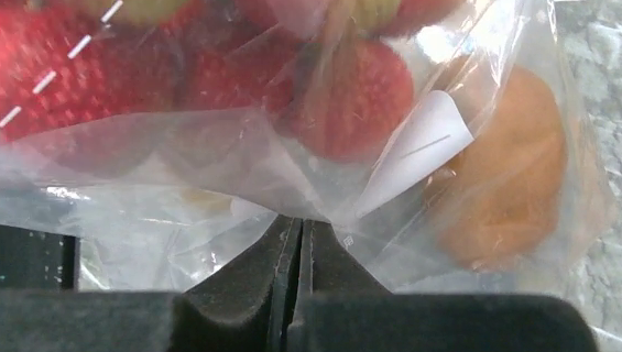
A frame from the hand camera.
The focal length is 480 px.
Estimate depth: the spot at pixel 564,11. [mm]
241mm
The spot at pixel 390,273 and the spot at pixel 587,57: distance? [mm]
174mm
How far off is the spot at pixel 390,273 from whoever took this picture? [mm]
146mm
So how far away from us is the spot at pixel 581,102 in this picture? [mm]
236mm
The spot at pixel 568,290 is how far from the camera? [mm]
232mm
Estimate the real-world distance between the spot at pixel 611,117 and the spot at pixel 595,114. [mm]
8mm
